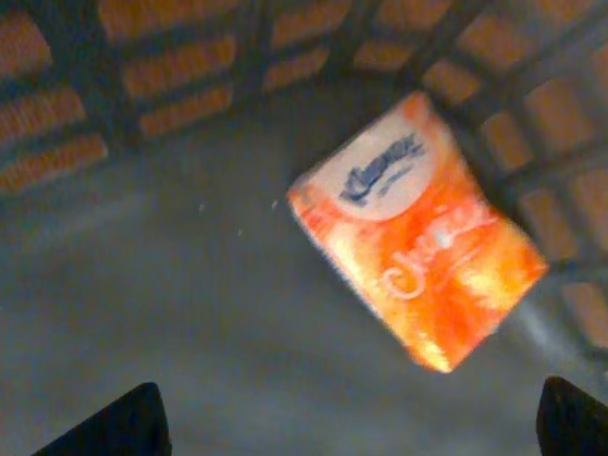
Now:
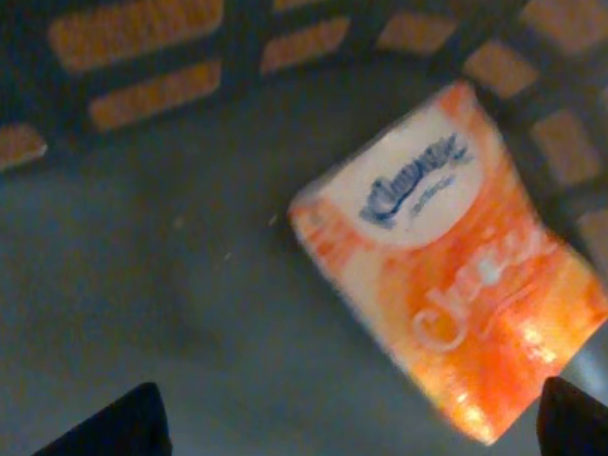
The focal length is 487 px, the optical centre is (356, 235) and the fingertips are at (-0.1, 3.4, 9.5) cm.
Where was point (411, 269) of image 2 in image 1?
[379, 237]
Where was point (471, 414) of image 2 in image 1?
[430, 348]
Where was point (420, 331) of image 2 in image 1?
[388, 284]
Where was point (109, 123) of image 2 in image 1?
[152, 131]
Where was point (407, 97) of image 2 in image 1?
[377, 106]
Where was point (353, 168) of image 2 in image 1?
[334, 161]
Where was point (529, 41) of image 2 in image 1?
[469, 60]
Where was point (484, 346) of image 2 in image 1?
[440, 296]
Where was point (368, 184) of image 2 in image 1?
[346, 173]
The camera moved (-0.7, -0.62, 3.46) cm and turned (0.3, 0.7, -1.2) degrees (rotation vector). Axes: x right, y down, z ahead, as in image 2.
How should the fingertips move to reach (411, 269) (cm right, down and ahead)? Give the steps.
Match in image 1: (379, 237)
Lens distortion: small
Without the rotation = (379, 237) rotated by (-0.3, -0.7, 1.2) degrees = (373, 240)
Parallax in x = 373 - 411 = -38 px
Pixels from centre = 373 - 356 = 17 px
Depth = (focal length * move right - pixels from centre * move ahead) / parallax = (487 * (-0.7) - 17 * 3.46) / (-38) = (-340.9 - 58.82) / (-38) = -399.72 / (-38) = 10.5 cm
Right of the camera = (x - centre x) * depth / focal length = (411 - 356) * 10.5 / 487 = 1.2 cm
Down from the camera = (y - centre y) * depth / focal length = (269 - 235) * 10.5 / 487 = 0.7 cm
Offset = (right, down, depth) - fingertips = (1.2, 0.7, 10.5) - (-0.1, 3.4, 9.5) = (1.3, -2.7, 1.0) cm
Would the fingertips close on that exact spot? no
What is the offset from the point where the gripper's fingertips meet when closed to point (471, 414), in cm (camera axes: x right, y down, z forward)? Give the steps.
Match in image 1: (430, 348)
Lens distortion: small
Without the rotation = (430, 348) rotated by (-0.3, -0.7, 1.2) degrees = (422, 352)
Parallax in y = 352 - 414 = -62 px
Pixels from centre = 352 - 235 = 117 px
Depth = (focal length * move down - pixels from centre * move ahead) / parallax = (487 * (-0.62) - 117 * 3.46) / (-62) = (-301.94 - 404.82) / (-62) = -706.76 / (-62) = 11.4 cm
Right of the camera = (x - centre x) * depth / focal length = (471 - 356) * 11.4 / 487 = 2.7 cm
Down from the camera = (y - centre y) * depth / focal length = (414 - 235) * 11.4 / 487 = 4.2 cm
Offset = (right, down, depth) - fingertips = (2.7, 4.2, 11.4) - (-0.1, 3.4, 9.5) = (2.8, 0.8, 1.9) cm
Would the fingertips close on that exact spot? maybe
